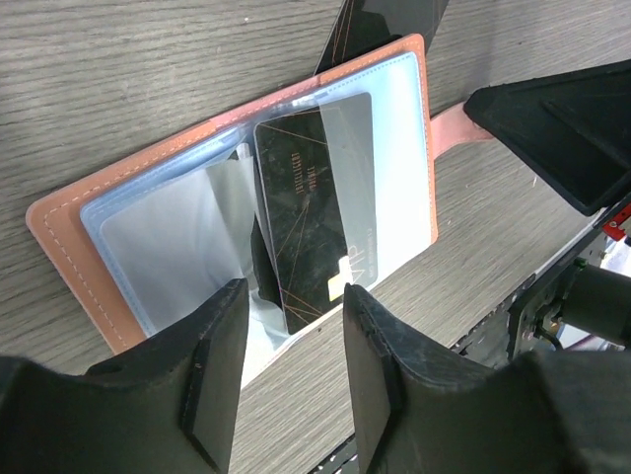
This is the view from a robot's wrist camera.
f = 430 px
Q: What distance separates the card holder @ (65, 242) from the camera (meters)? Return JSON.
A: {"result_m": 0.112}
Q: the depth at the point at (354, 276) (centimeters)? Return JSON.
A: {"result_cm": 19.0}
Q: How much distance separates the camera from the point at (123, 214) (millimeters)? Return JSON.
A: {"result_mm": 120}
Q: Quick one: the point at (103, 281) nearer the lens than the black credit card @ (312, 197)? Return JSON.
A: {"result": true}
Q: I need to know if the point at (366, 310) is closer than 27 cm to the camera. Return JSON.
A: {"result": true}
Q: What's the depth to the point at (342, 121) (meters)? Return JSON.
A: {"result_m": 0.160}
